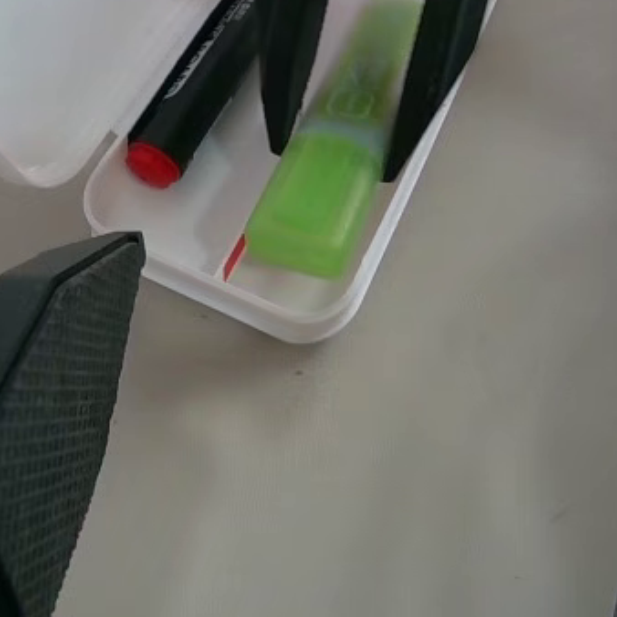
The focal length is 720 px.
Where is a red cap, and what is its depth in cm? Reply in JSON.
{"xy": [150, 165], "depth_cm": 21.6}
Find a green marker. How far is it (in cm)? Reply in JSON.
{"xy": [305, 229], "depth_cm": 19.3}
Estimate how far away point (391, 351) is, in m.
0.201
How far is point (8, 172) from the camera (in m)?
0.183
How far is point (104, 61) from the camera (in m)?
0.204
